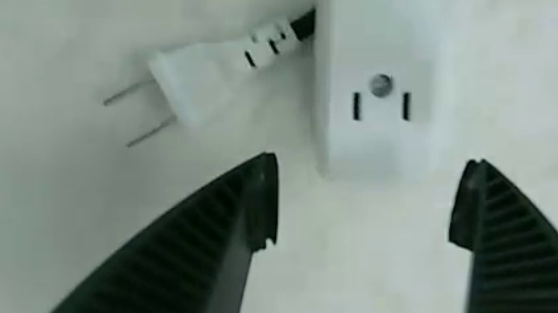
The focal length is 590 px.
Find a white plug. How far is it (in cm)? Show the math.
Pixel: (378, 20)
Opposite edges: (316, 62), (438, 64)
Size in pixels = sqrt((438 - 316)^2 + (64 - 62)^2) = 122 px
Actual size: about 3.0 cm
Depth = focal length * actual size / size in pixels = 590 * 3.0 / 122 = 14.5 cm
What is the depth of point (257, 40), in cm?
16.1
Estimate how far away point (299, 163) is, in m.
0.165
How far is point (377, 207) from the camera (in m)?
0.166
